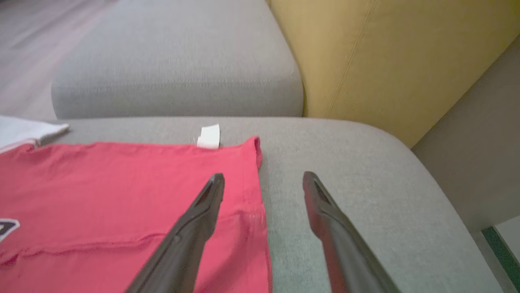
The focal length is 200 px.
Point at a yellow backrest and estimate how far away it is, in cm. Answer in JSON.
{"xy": [394, 55], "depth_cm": 31.8}
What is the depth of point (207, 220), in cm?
8.2
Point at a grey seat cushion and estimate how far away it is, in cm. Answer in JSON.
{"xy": [176, 57], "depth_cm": 41.0}
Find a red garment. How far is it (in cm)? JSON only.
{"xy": [96, 197], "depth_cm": 18.7}
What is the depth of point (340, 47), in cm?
34.6
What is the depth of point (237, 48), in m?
0.449
